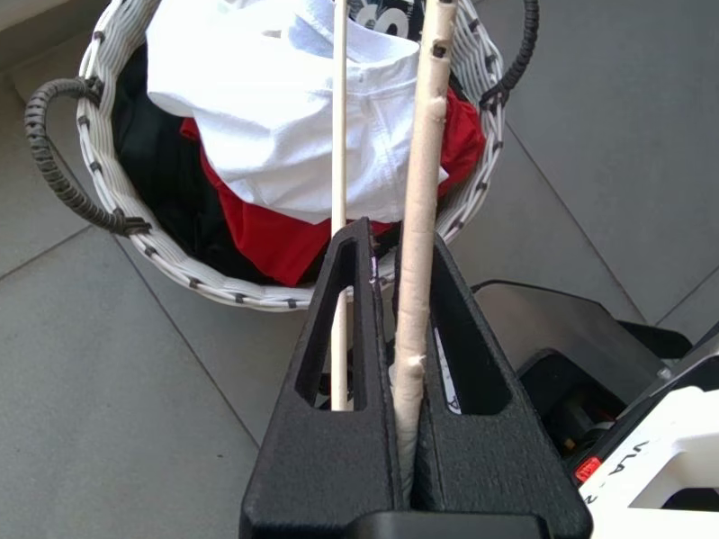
<question>At what distance from the camera does the surface at <172, 344> appear? (in cm)</question>
<answer>Around 75.1 centimeters.</answer>
<question>What's the depth of the surface at <179, 153> in this frame? (in cm)</question>
<answer>Around 50.2 centimeters.</answer>
<question>When you look at this picture and think about how far things are from the camera, which would you say is nearer, the surface at <229, 332> or the surface at <703, 29>?</question>
<answer>The surface at <229, 332>.</answer>
<question>Roughly how much farther back than the surface at <687, 436> is the surface at <4, 532>? (in cm)</question>
<answer>Around 27.8 centimeters.</answer>
<question>Estimate how far the surface at <4, 532> lies from the surface at <172, 344> in the physical scene. (in cm)</question>
<answer>Around 28.4 centimeters.</answer>
